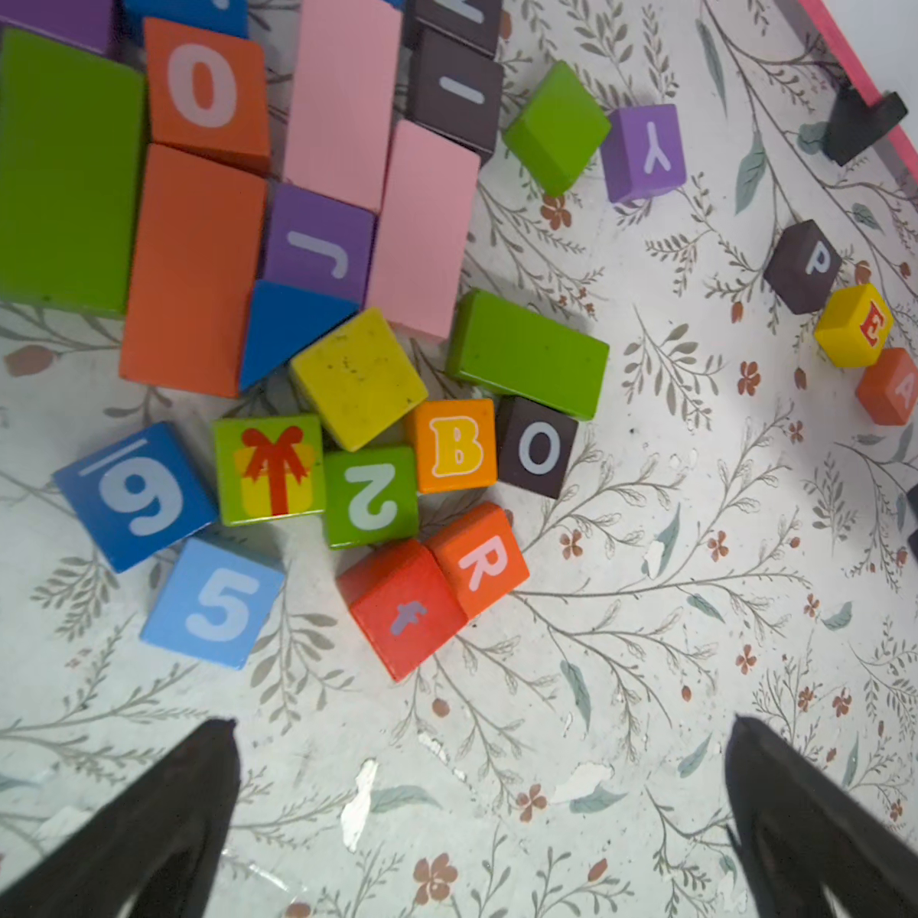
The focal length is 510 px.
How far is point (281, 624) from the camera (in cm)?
17.4
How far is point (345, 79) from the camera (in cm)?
15.8
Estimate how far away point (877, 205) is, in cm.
29.9
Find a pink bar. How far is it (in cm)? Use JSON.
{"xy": [431, 170], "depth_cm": 17.1}
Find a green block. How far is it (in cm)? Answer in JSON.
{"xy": [73, 116], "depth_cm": 12.9}
